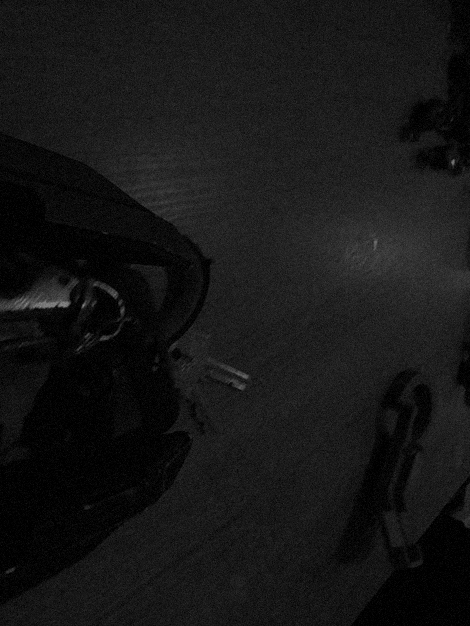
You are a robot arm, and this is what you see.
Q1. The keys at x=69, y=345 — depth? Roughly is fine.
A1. 113 millimeters.

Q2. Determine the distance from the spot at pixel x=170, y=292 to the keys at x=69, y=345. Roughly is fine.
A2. 73 millimeters.

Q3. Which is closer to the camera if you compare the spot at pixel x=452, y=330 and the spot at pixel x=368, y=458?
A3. The spot at pixel x=368, y=458.

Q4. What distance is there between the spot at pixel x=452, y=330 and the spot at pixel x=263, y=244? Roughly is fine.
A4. 257 millimeters.

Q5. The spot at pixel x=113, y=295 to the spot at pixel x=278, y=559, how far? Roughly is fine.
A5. 208 millimeters.

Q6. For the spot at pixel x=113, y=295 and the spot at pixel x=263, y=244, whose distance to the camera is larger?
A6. The spot at pixel x=263, y=244.

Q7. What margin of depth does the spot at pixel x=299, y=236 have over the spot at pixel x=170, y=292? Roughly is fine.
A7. 49 millimeters.

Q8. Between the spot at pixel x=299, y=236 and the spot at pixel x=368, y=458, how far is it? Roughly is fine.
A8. 179 millimeters.

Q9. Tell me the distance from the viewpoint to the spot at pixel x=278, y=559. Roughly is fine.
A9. 259 millimeters.

